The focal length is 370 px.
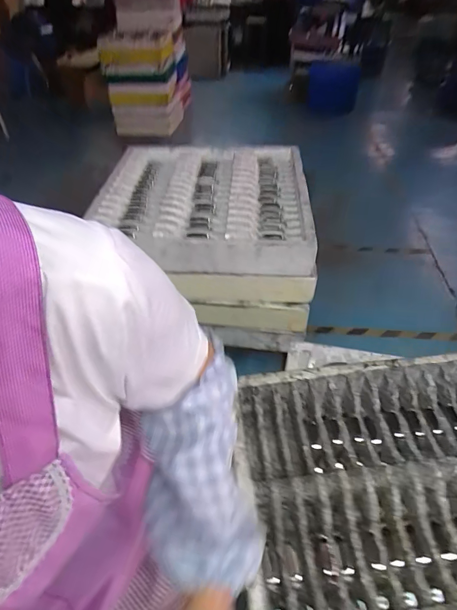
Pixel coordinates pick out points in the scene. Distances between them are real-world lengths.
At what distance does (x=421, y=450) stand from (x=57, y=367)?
0.611 meters

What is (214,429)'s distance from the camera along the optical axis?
392 millimetres

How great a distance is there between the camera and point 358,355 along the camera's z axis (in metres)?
0.823

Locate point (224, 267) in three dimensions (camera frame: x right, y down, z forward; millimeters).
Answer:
(-10, -87, 859)

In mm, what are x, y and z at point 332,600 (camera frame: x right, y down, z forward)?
(135, 382, 483)

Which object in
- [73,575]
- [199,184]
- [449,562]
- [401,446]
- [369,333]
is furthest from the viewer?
[369,333]

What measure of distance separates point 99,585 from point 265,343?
0.692 m

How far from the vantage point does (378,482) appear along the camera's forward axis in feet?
1.811

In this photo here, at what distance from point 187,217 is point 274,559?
72.7 centimetres

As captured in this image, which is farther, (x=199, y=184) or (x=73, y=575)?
(x=199, y=184)

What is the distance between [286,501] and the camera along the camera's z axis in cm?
56.7

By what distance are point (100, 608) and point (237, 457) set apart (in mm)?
246

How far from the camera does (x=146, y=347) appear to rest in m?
0.265

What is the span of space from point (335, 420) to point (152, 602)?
375 millimetres

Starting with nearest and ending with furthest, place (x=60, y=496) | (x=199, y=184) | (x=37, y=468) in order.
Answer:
1. (x=37, y=468)
2. (x=60, y=496)
3. (x=199, y=184)

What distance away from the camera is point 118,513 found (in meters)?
0.424

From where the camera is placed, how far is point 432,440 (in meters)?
0.612

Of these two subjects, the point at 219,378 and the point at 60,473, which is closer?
the point at 60,473

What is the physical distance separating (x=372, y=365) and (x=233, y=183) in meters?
0.618

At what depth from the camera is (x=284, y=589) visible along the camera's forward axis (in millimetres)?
481

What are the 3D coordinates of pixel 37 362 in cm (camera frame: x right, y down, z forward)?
(-10.7, 3.2, 20.9)

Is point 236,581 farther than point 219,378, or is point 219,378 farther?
point 219,378

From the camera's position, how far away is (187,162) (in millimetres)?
1143
